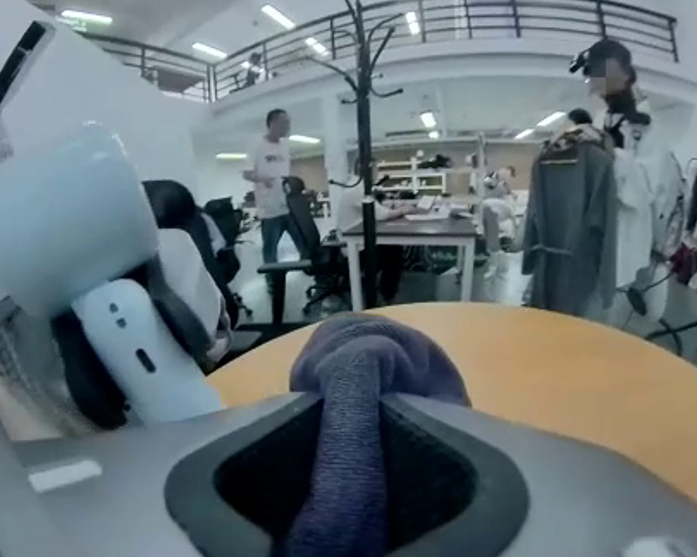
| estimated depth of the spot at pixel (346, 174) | 119.7 inches |
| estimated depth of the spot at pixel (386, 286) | 68.6 inches |
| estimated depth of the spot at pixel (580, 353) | 13.9 inches |
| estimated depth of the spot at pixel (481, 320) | 19.7 inches |
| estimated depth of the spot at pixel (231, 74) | 124.6 inches |
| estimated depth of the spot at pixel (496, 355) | 15.8 inches |
